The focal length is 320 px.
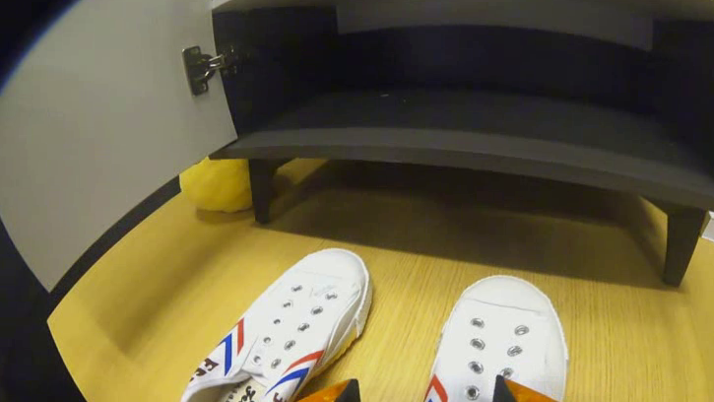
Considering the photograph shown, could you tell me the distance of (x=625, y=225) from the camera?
256 millimetres

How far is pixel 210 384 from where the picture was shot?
0.14 m

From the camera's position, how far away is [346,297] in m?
0.21

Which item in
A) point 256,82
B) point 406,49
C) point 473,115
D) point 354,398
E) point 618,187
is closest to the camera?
point 354,398

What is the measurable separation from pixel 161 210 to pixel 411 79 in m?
0.48

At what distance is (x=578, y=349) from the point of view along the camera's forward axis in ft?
0.52

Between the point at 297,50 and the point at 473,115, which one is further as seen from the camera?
the point at 297,50

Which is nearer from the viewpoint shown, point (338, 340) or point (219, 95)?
point (338, 340)

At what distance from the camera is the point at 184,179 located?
0.38 m

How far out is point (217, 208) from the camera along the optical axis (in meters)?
0.39

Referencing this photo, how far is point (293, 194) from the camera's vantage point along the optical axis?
419 mm

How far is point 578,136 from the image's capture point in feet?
0.68

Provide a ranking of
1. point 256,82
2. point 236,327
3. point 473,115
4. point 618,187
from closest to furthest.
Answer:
1. point 618,187
2. point 236,327
3. point 473,115
4. point 256,82

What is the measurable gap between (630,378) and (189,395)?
0.29 m

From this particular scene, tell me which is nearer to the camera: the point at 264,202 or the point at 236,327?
the point at 236,327

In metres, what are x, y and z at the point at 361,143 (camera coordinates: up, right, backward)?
(0.049, 0.002, -0.233)

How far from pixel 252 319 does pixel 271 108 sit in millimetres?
276

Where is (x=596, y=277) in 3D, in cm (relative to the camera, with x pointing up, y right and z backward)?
(-6.9, 20.8, -20.9)

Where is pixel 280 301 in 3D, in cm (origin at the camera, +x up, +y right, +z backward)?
(-7.8, -5.8, -21.1)

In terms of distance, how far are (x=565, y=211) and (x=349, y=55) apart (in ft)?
1.35

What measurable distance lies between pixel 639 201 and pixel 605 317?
0.779 ft

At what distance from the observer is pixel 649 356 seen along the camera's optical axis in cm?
12.7

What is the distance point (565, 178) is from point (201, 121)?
1.036 ft
